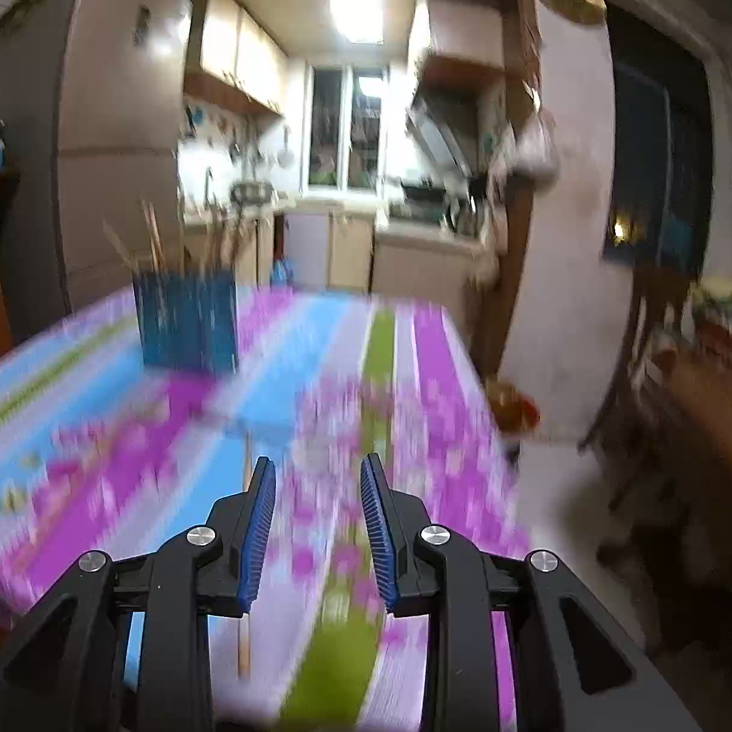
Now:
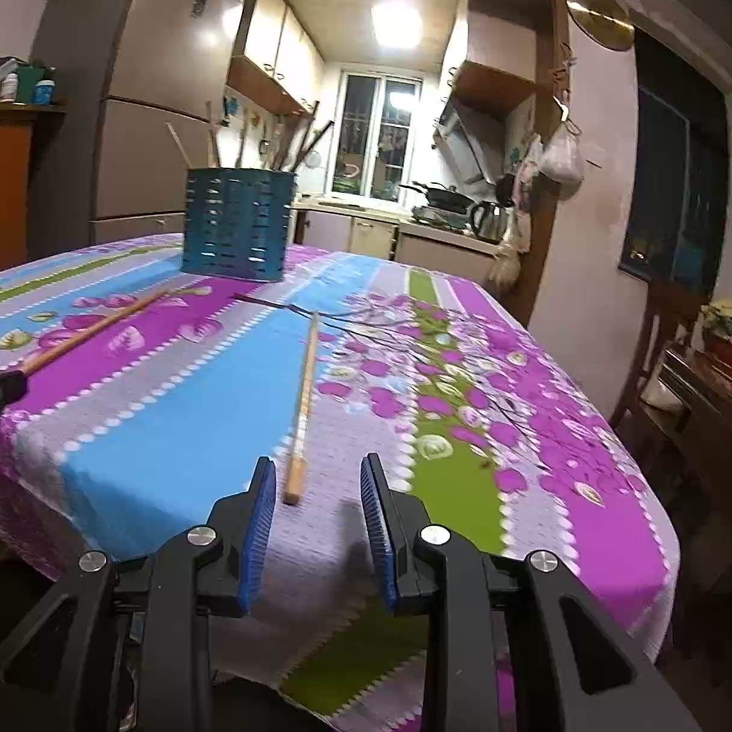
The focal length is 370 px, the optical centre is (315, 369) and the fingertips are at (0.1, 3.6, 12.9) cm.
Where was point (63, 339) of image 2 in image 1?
[51, 501]
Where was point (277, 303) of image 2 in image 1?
[229, 417]
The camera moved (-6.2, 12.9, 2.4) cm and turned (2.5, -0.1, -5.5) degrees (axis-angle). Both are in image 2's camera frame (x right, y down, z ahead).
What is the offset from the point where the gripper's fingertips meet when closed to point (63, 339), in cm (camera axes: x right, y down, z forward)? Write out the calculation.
Same point in image 1: (51, 501)
Lens distortion: too large to triangulate
Depth by eye ≈ 23.1 cm
Right of the camera ≈ -19.0 cm
Down from the camera ≈ -2.2 cm
Offset = (right, down, depth) - fingertips = (-19.0, -2.2, 23.1) - (0.1, 3.6, 12.9) = (-19.1, -5.8, 10.2) cm
Is that point where the fingertips would close? no
